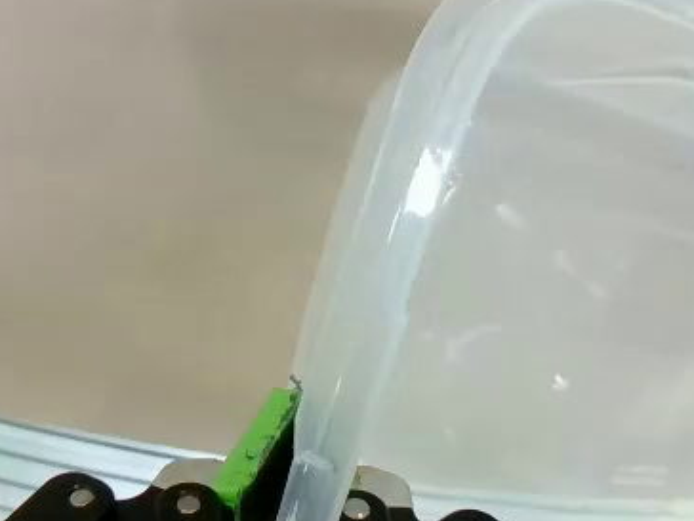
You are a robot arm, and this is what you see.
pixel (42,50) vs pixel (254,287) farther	pixel (254,287)
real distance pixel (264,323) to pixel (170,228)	7.4 cm
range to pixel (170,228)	34.3 cm
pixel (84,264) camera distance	33.2 cm
